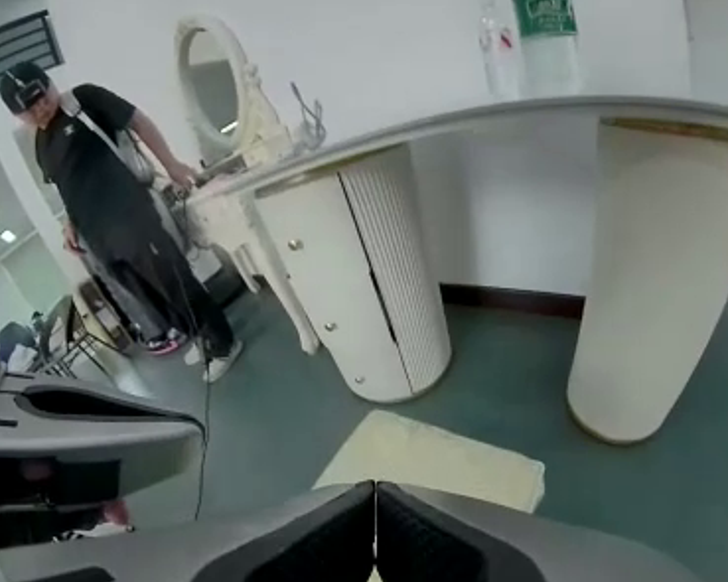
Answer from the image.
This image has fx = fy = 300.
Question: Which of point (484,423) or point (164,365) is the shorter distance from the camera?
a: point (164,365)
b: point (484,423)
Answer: b

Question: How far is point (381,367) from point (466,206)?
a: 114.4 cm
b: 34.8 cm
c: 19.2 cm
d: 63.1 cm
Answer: d

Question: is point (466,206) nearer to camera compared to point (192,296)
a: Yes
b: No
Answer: a

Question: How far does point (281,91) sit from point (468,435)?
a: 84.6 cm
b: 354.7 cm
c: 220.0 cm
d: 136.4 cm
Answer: d

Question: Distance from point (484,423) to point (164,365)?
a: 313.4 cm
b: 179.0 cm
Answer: b

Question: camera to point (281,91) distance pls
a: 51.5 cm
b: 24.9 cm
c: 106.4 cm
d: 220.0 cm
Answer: c

